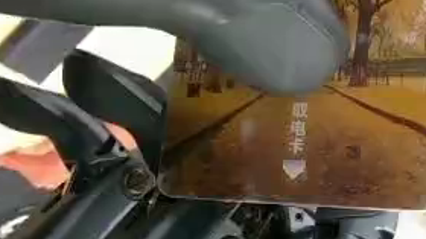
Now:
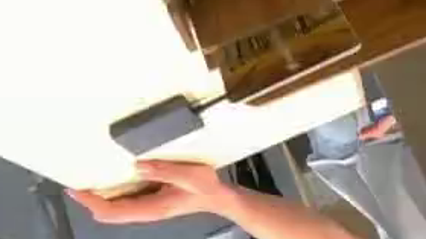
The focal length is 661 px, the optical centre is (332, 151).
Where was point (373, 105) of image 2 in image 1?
out of view
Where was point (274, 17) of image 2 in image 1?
out of view
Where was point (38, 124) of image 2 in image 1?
out of view
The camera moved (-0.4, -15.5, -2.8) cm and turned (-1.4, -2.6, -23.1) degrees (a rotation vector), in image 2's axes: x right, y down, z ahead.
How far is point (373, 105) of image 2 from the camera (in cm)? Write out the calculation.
Match in image 1: out of view, so can't triangulate
Depth ≈ 69.8 cm
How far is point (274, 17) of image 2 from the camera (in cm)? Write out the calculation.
Match in image 1: out of view, so can't triangulate
Depth ≈ 26.6 cm
